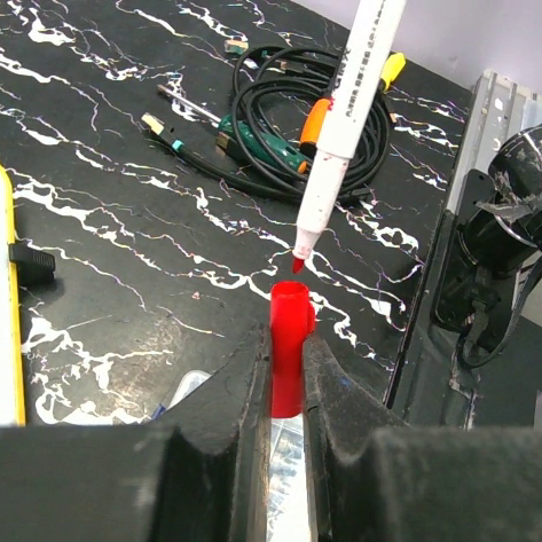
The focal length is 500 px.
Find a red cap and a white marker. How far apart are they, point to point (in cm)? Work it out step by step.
Red cap: at (291, 309), depth ≈ 13.8 cm
White marker: at (332, 159), depth ≈ 12.2 cm
Gap across the image ≈ 3.9 cm
Depth gap = 13.8 − 12.2 = 1.6 cm
Distance = √(gap across the image² + depth gap²) = √(3.9² + 1.6²) = 4.2 cm
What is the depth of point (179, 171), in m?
0.425
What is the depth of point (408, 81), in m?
0.579
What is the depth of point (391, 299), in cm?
42.0
